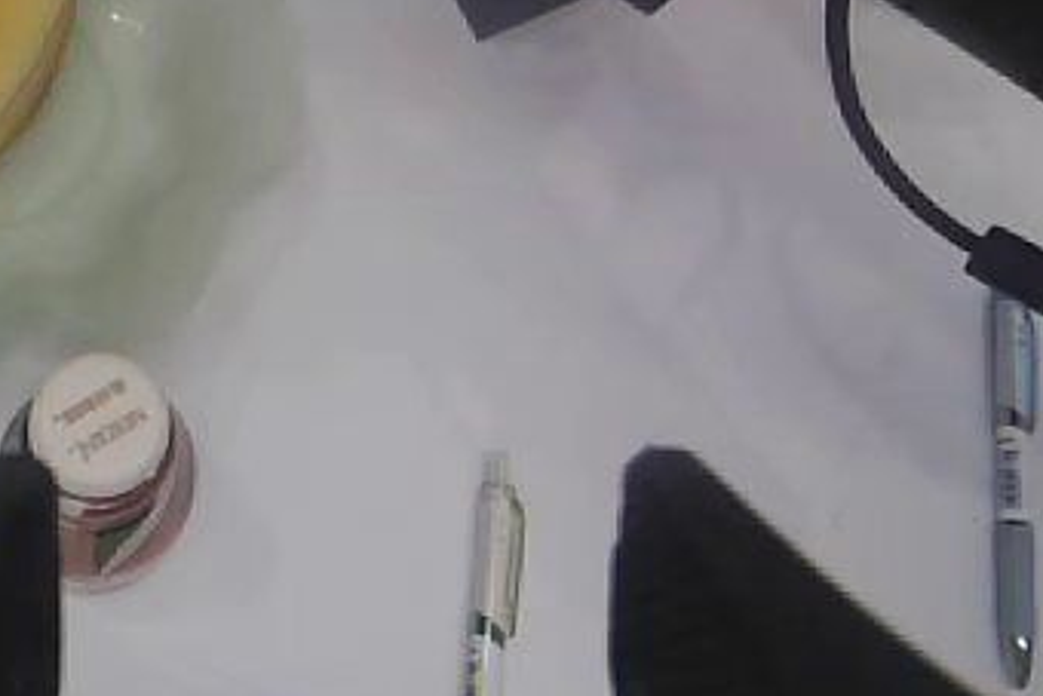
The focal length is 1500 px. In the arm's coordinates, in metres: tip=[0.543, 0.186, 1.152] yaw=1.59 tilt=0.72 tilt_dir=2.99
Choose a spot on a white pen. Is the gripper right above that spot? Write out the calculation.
White pen: at (486, 691)
Spot straight below the gripper: (139, 666)
Offset right in the image ≈ 0.111 m
Offset up in the image ≈ -0.006 m
Image right, in the arm's axes = (cos(yaw), sin(yaw)) = (cos(1.59), sin(1.59)) = (-0.019, 1.000)
Image up, in the arm's axes = (-sin(yaw), cos(yaw)) = (-1.000, -0.019)
Move = offset right * image right + offset up * image up = 0.111 * (-0.019, 1.000) + (-0.006) * (-1.000, -0.019) = (0.004, 0.111) m
Goal = tip + move = (0.543, 0.186) + (0.004, 0.111) = (0.547, 0.297) m
Length of the move = sqrt(0.004^2 + 0.111^2) = 0.111 m
Lined up (within 0.02 m)? 0.111 >= 0.02, so no
